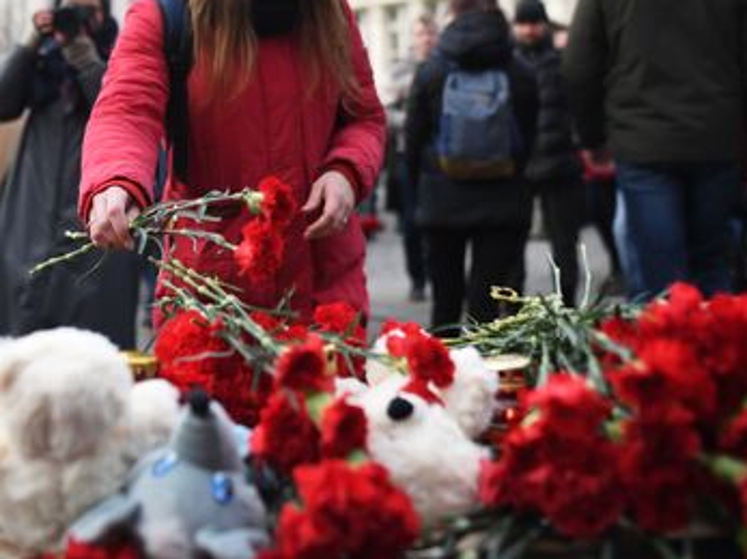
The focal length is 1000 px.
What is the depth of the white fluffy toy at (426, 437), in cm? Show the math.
Edge pixels: (449, 351), (449, 517)
True size ≈ 16.7 cm
Size in pixels = 517 - 351 = 166 px
Depth = focal length * true size / size in pixels = 1000 * 16.7 / 166 = 100.6 cm
